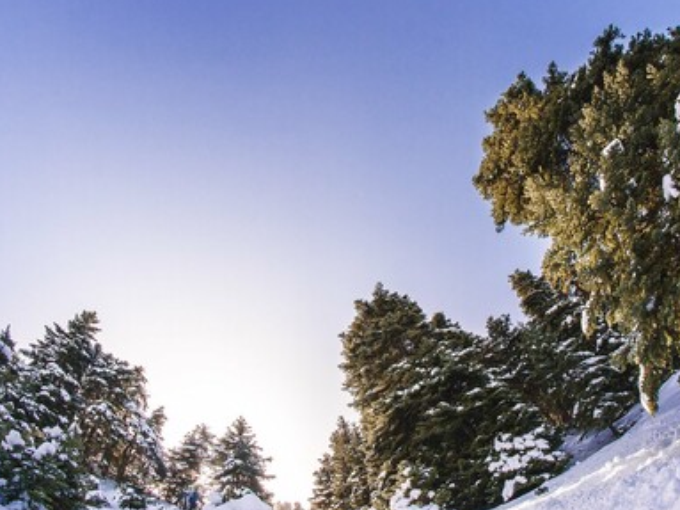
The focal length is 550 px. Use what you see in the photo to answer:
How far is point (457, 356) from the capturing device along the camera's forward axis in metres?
20.8

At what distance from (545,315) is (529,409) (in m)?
5.50

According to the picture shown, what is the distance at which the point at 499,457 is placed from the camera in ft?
57.2

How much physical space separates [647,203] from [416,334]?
1531 centimetres

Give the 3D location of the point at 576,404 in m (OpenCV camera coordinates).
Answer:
(8.46, 5.30, 19.30)

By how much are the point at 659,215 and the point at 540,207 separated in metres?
2.35

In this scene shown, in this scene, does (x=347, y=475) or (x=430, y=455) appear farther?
(x=347, y=475)

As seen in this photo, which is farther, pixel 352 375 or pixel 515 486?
pixel 352 375

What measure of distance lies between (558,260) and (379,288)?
16.1 meters

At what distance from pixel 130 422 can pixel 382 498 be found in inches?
798

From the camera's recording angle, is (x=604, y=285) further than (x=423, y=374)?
No

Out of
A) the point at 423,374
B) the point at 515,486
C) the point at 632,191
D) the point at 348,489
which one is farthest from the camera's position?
the point at 348,489

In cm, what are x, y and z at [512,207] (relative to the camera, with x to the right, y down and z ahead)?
(408, -114, 1265)

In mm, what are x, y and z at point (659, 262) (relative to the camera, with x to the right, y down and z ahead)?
(4742, 102, 7841)

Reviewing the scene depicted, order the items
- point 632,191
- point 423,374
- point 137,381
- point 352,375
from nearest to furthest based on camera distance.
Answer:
point 632,191 < point 423,374 < point 352,375 < point 137,381

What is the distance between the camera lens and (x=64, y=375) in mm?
27615

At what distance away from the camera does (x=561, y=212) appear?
920 cm

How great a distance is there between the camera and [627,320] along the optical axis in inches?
323

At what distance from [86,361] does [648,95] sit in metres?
29.6

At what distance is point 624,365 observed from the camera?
842cm

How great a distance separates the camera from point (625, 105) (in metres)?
8.89

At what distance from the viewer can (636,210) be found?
314 inches

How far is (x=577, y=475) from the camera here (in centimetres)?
1352
